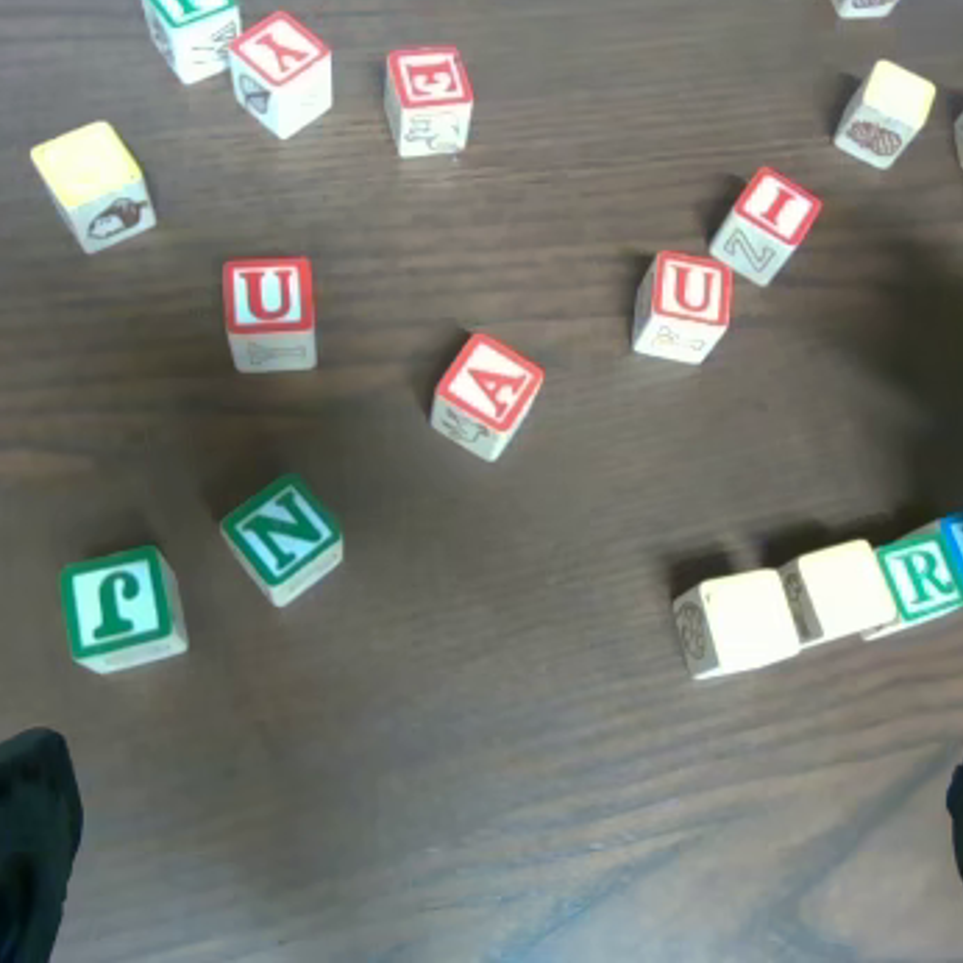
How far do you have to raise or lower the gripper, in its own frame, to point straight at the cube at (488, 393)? down 0.045 m
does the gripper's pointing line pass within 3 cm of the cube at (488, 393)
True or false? false
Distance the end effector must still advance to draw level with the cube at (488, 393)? 0.223 m
